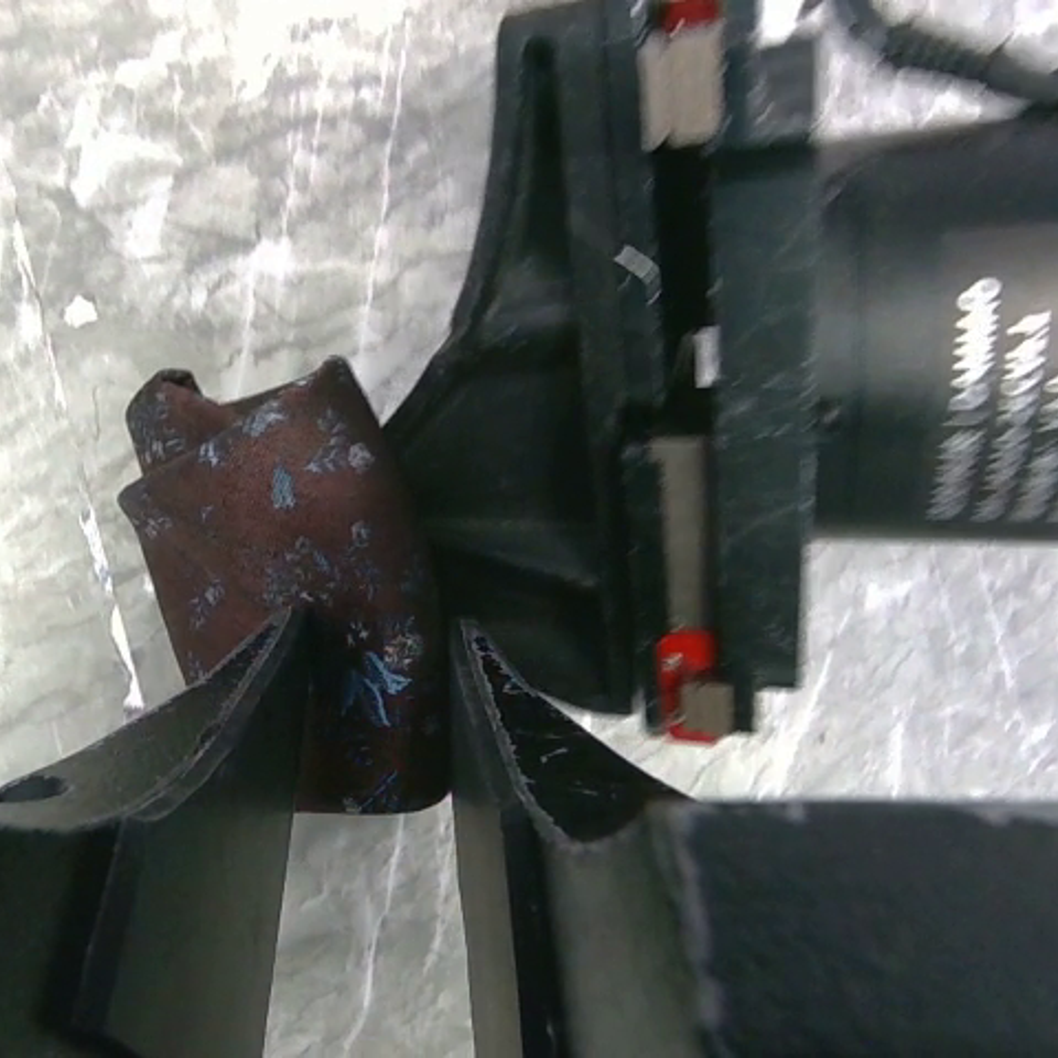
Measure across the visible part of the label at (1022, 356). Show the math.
Actual size ~ 3.5 cm
Opposite edges: (1022, 230), (1022, 525)
Size in the image = 525 - 230 = 295 px
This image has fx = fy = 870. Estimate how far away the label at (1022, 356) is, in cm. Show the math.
Distance from the camera = focal length * actual size / size in the image = 870 * 3.5 / 295 = 10.3 cm
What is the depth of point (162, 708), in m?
0.100
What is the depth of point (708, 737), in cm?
12.4
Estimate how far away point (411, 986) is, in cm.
21.0
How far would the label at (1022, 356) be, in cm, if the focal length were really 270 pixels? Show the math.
Distance from the camera = focal length * actual size / size in the image = 270 * 3.5 / 295 = 3.2 cm
